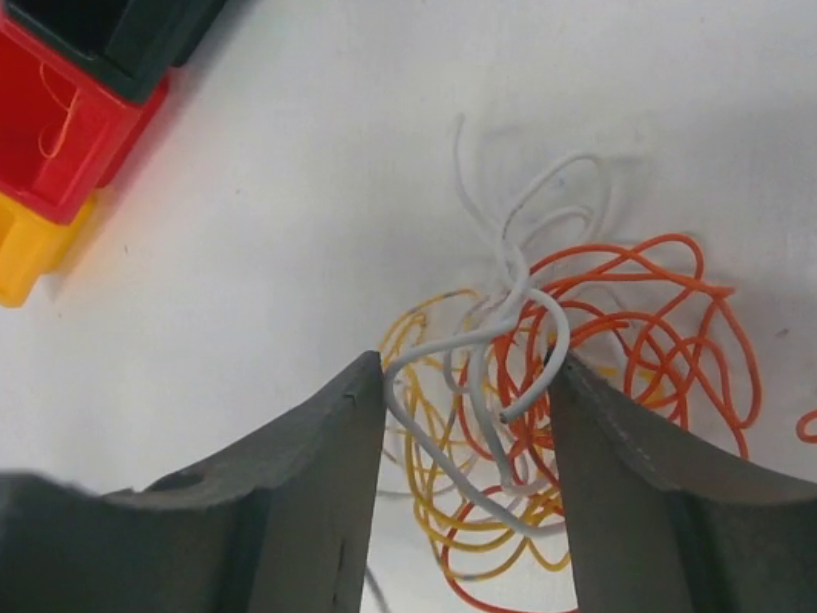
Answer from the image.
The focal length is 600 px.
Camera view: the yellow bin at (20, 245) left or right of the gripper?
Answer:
Left
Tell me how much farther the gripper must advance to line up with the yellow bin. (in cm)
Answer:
19.2 centimetres
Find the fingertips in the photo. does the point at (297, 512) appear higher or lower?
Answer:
Lower
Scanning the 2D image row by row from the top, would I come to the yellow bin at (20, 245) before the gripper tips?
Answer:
Yes
